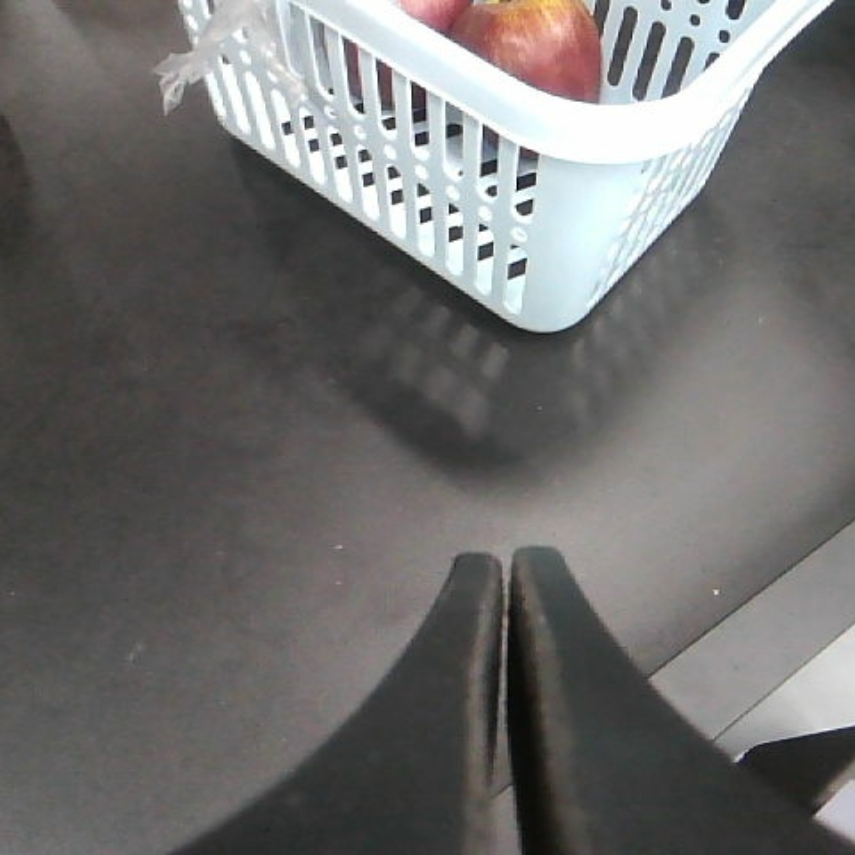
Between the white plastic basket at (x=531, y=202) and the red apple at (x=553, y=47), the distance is 12.2 cm.
